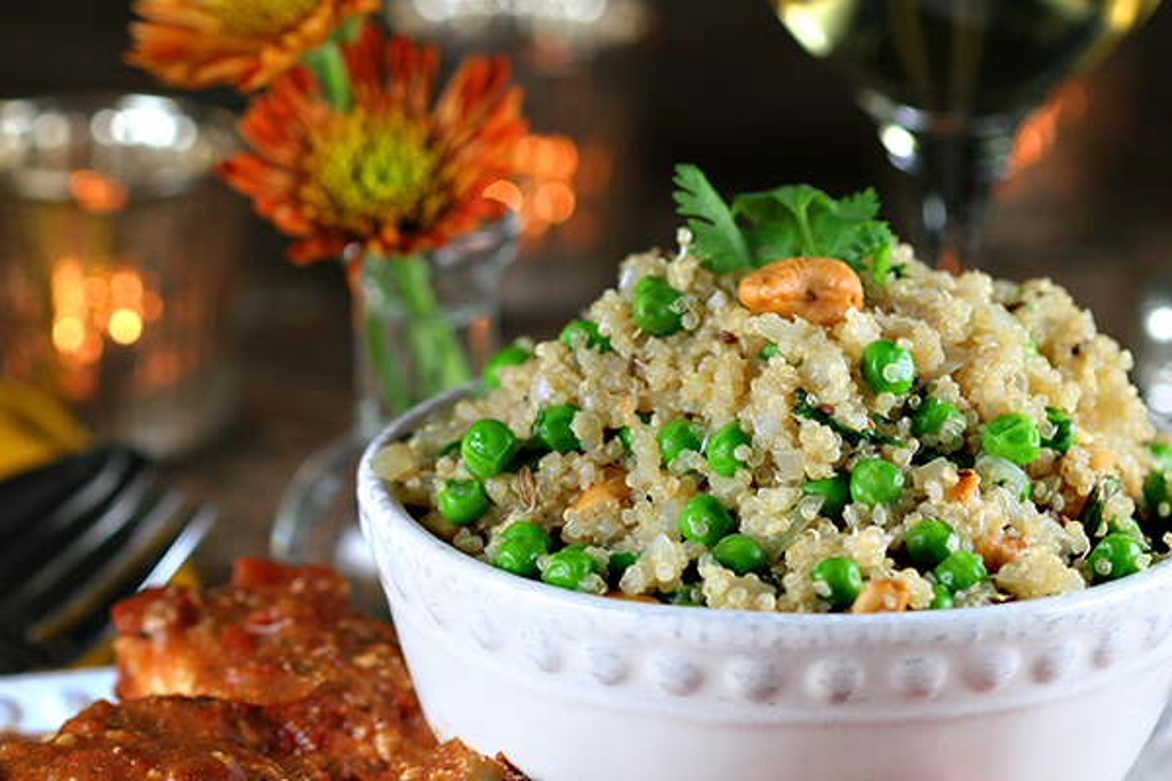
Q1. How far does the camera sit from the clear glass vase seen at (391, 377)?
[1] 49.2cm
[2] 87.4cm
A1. [1] 49.2cm

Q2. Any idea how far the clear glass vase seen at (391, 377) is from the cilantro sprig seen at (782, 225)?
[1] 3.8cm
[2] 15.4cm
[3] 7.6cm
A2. [2] 15.4cm

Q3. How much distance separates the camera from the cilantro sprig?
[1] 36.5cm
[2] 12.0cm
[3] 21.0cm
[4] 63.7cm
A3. [1] 36.5cm

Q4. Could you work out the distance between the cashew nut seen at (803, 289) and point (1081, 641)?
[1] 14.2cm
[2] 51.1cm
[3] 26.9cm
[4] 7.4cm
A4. [4] 7.4cm

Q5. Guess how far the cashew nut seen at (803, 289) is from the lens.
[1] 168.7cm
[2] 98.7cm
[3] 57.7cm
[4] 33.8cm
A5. [4] 33.8cm

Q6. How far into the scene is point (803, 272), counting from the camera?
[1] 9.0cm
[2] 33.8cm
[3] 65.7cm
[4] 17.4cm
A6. [2] 33.8cm

